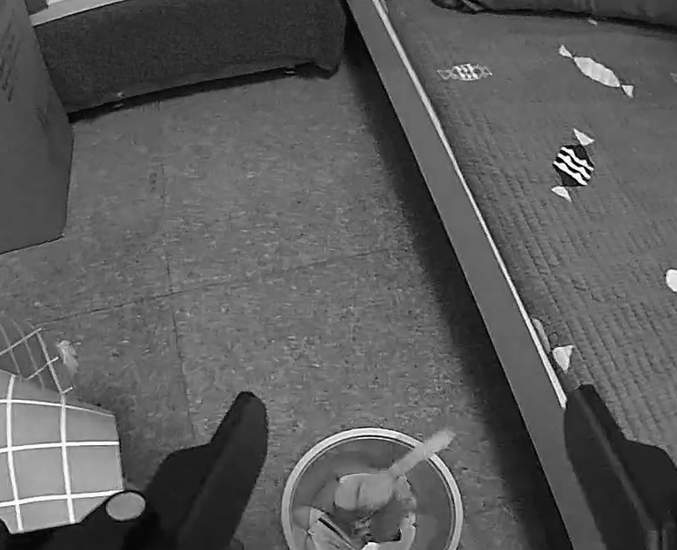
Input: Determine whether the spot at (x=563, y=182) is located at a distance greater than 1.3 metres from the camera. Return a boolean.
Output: false
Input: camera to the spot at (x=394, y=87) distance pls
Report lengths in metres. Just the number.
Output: 1.014
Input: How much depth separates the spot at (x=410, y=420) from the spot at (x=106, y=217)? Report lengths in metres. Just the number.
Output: 0.211
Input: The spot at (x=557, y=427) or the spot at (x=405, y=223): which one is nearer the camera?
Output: spot at (x=557, y=427)
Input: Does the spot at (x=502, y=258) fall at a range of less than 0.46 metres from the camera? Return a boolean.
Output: false
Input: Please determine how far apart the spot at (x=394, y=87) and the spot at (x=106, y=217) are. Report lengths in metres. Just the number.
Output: 0.741
